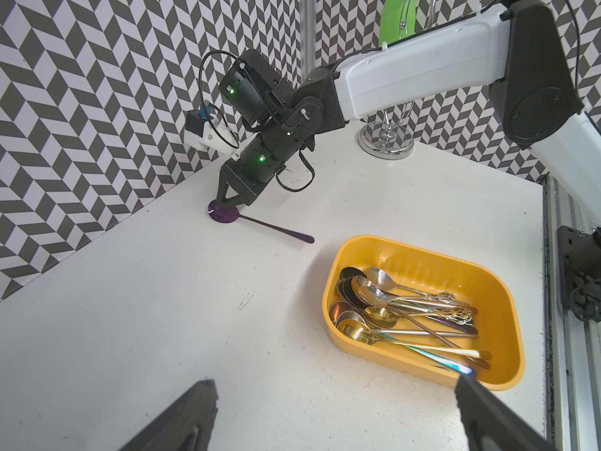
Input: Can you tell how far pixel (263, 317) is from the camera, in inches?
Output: 14.3 in
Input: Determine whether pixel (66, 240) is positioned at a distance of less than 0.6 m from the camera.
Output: yes
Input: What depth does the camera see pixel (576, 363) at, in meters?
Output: 0.311 m
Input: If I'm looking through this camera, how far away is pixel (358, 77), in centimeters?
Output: 30.6 cm
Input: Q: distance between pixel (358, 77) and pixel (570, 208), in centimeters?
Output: 56.7 cm
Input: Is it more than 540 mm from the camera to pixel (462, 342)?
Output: no
